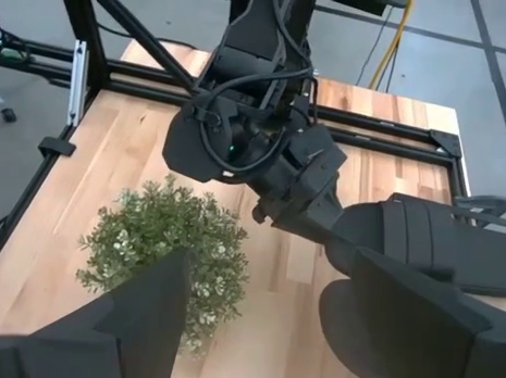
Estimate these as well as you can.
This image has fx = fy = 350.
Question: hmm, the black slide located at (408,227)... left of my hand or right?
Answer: Right for the black slide located at (408,227).

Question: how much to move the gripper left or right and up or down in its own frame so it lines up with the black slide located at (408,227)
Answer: Shift 17.4cm to the right and 11.1cm down.

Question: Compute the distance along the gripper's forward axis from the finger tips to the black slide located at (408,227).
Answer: 25.5cm in the pointing direction.

